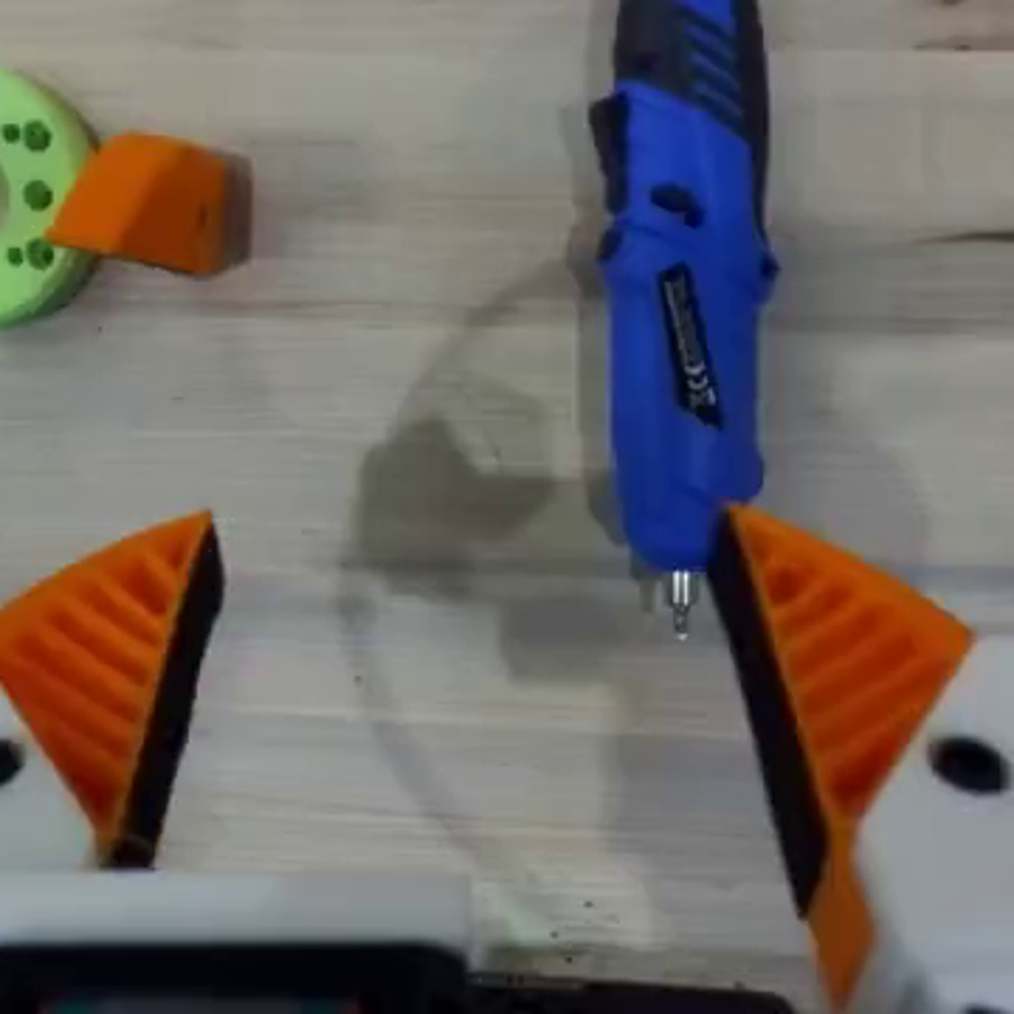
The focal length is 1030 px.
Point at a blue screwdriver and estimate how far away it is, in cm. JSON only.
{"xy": [683, 111], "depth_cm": 30.7}
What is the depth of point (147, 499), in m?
0.376
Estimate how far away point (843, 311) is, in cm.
34.7
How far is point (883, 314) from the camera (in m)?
0.347
